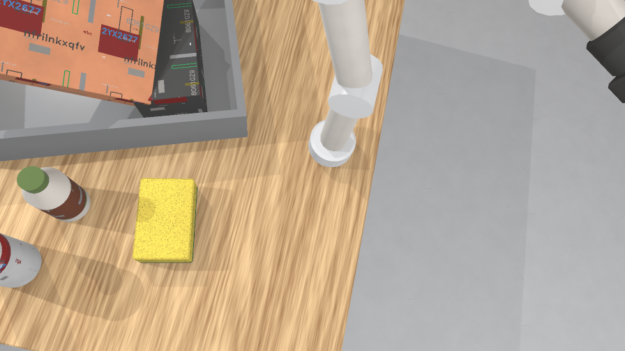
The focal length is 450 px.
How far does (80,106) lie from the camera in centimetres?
68.6

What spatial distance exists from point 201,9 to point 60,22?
0.259 m

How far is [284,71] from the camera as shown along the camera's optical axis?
2.455 ft

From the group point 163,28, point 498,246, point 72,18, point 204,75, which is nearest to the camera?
point 72,18

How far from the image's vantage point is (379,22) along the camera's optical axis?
2.625ft

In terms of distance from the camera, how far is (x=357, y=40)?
43.0 cm

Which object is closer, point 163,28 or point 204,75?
point 163,28

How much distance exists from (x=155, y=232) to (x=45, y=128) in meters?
0.197

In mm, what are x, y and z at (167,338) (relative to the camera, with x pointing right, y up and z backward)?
(-193, -217, -604)

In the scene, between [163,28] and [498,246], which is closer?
[163,28]

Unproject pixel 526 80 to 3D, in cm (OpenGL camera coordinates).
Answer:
(75.8, 33.7, -160.6)

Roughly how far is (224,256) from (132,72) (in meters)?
0.283

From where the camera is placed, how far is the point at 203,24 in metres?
0.755

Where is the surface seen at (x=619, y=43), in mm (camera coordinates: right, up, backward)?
(283, 122, -418)

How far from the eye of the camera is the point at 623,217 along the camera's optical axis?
4.866 feet

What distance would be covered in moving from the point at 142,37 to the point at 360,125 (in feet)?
1.138

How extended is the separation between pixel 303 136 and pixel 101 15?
323 mm

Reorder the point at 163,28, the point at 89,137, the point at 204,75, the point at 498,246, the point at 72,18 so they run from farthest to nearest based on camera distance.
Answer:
the point at 498,246
the point at 204,75
the point at 163,28
the point at 89,137
the point at 72,18

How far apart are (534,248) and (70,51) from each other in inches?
53.66

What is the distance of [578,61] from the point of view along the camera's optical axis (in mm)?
1659

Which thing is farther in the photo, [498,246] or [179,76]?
[498,246]

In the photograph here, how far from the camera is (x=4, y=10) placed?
0.519 m

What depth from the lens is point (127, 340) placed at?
59.8cm
